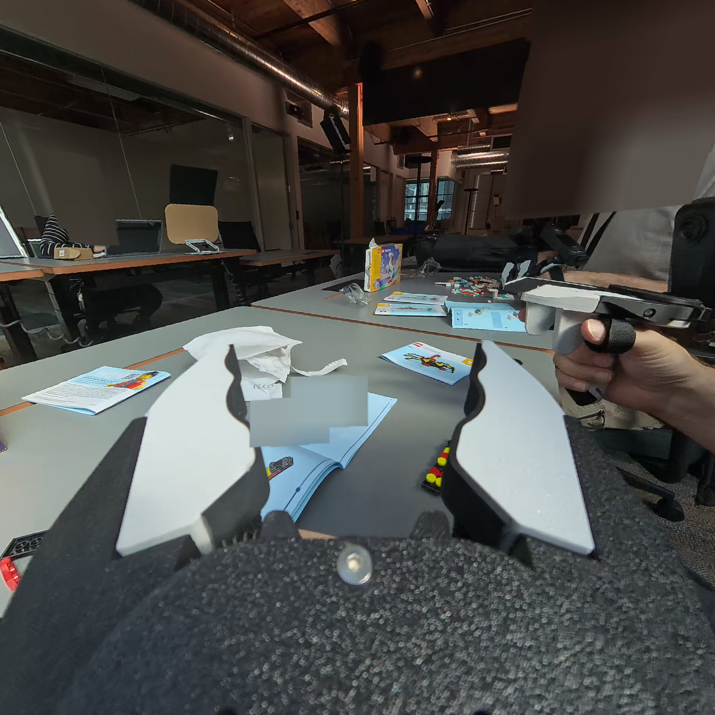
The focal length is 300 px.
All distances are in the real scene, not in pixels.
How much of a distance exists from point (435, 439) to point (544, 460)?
249 mm

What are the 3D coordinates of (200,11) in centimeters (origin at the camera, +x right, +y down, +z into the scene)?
(-145.2, -319.8, 277.5)

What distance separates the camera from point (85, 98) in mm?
2928

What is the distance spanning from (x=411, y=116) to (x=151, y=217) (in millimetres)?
3775

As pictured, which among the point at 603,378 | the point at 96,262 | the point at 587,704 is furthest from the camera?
the point at 96,262

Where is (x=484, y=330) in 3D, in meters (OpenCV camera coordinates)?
(0.268, -0.056, 0.631)

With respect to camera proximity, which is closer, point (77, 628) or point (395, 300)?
point (77, 628)

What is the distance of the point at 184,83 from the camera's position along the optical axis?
3.645 metres

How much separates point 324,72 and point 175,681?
21.002 feet

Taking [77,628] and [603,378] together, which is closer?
[77,628]

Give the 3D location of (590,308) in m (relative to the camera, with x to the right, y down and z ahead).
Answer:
(0.194, -0.041, 0.249)

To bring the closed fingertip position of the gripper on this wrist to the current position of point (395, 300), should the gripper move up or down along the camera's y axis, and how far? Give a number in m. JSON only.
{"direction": "up", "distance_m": 0.156}

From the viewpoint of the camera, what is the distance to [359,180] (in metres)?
4.999

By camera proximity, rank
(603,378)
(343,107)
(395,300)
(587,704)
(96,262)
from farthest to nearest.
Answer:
(343,107)
(96,262)
(395,300)
(603,378)
(587,704)

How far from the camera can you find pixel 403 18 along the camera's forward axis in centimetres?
389.3

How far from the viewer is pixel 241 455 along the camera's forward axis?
72 mm

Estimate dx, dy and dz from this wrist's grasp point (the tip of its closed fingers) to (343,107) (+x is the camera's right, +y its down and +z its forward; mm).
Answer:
(-230, -4104, 4799)

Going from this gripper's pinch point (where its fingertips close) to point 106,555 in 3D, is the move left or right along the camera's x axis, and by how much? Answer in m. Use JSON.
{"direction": "left", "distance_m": 0.044}

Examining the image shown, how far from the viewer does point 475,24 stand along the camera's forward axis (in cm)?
364.6

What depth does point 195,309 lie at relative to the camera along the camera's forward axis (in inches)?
143.44

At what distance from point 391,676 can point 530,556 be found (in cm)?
3.2

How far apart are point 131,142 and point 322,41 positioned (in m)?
3.178

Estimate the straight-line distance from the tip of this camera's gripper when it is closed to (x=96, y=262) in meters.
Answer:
1.926

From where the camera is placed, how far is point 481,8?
140.46 inches

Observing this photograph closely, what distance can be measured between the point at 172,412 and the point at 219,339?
1.241 feet

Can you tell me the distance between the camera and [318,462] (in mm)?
245

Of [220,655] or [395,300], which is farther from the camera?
[395,300]
